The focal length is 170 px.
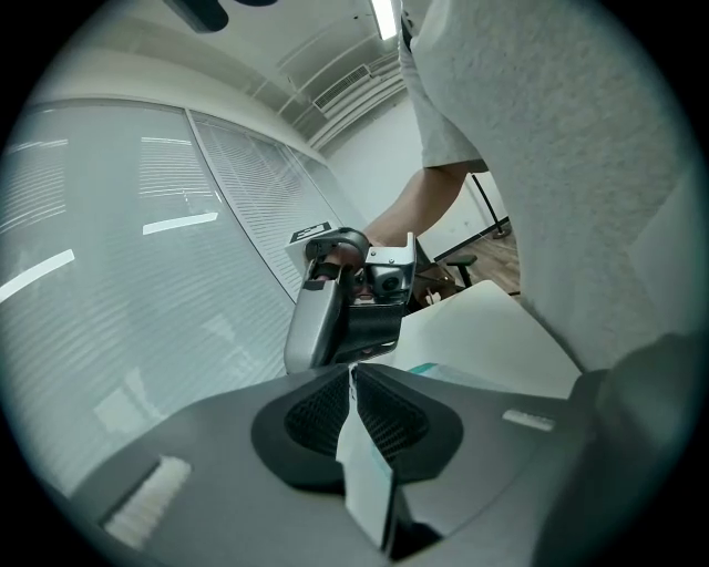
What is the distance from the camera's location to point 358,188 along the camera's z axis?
2.430 metres

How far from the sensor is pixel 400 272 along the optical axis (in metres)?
0.161

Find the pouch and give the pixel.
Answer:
(366, 466)

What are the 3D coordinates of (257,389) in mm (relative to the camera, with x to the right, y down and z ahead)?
(-46, 51, 64)

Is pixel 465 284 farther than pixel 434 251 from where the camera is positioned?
No

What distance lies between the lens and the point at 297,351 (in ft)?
0.354

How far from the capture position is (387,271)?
0.161m

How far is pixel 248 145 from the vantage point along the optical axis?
0.878 metres

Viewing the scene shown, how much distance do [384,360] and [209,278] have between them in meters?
0.548

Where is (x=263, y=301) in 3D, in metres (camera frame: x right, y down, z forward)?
(-0.328, 0.074, 0.554)

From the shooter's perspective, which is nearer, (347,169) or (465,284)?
(465,284)

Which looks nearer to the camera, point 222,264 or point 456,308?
point 456,308

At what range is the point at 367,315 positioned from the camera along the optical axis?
156mm

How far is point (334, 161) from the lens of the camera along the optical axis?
2.373 m

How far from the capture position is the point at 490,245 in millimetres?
2198

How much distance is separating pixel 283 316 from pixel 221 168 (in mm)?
797

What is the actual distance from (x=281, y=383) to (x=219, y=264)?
585 millimetres

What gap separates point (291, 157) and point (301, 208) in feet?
2.727
